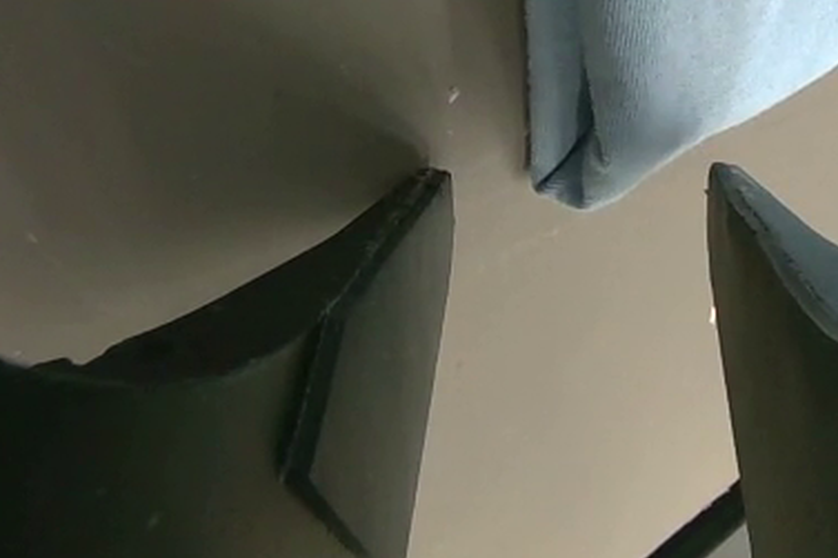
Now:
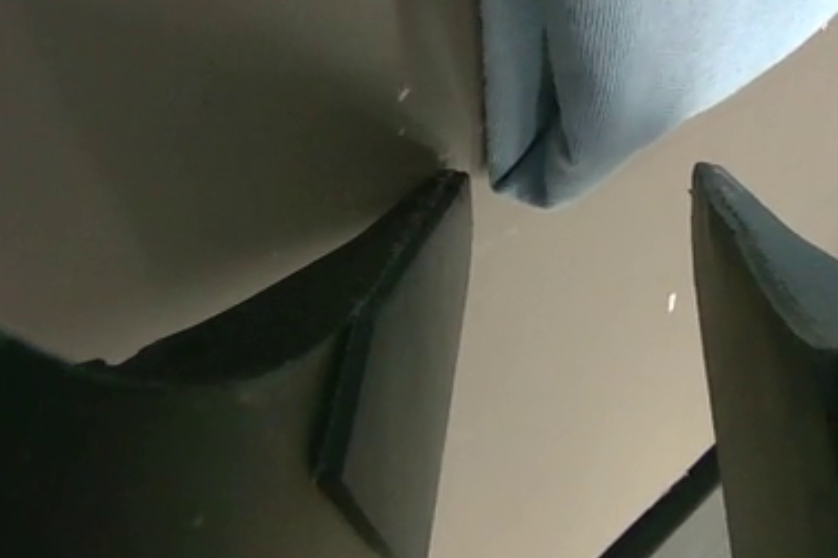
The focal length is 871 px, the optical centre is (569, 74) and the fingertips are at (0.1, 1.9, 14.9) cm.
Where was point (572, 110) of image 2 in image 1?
[604, 115]
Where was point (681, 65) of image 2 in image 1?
[709, 78]
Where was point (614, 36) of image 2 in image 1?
[642, 48]
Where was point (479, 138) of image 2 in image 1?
[522, 141]
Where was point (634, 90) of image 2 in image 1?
[662, 98]
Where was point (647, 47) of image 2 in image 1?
[674, 59]
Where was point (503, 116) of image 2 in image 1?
[545, 121]
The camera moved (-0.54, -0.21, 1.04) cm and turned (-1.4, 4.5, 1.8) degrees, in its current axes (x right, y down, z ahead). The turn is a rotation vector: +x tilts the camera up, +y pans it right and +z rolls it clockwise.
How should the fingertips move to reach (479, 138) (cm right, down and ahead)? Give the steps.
Match in image 1: (522, 141)
Lens distortion: small
Corrected for the turn = (522, 141) rotated by (1.4, -4.5, -1.8) degrees = (455, 123)
Parallax in x = 455 − 479 = -24 px
Pixels from centre = 455 − 569 = -114 px
Depth = (focal length × move right − pixels from centre × move ahead) ÷ parallax = (871 × (-0.54) − (-114) × 1.04) ÷ (-24) = (-470.34 − (-118.56)) ÷ (-24) = -351.78 ÷ (-24) = 14.7 cm
Right of the camera = (x − centre x) × depth ÷ focal length = (479 − 569) × 14.7 ÷ 871 = -1.5 cm
Down from the camera = (y − centre y) × depth ÷ focal length = (138 − 74) × 14.7 ÷ 871 = 1.1 cm
From the fingertips = (right, down, depth) − fingertips = (-1.5, 1.1, 14.7) − (0.1, 1.9, 14.9) = (-1.6, -0.8, -0.2) cm
If I closed now, would that point be between the fingertips? yes
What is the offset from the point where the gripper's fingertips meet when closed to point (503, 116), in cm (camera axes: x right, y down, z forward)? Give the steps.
Match in image 1: (545, 121)
Lens distortion: small
Corrected for the turn = (545, 121) rotated by (1.4, -4.5, -1.8) degrees = (477, 102)
Parallax in x = 477 − 503 = -26 px
Pixels from centre = 477 − 569 = -92 px
Depth = (focal length × move right − pixels from centre × move ahead) ÷ parallax = (871 × (-0.54) − (-92) × 1.04) ÷ (-26) = (-470.34 − (-95.68)) ÷ (-26) = -374.66 ÷ (-26) = 14.4 cm
Right of the camera = (x − centre x) × depth ÷ focal length = (503 − 569) × 14.4 ÷ 871 = -1.1 cm
Down from the camera = (y − centre y) × depth ÷ focal length = (116 − 74) × 14.4 ÷ 871 = 0.7 cm
From the fingertips = (right, down, depth) − fingertips = (-1.1, 0.7, 14.4) − (0.1, 1.9, 14.9) = (-1.2, -1.2, -0.5) cm
If I closed now, would that point be between the fingertips? maybe
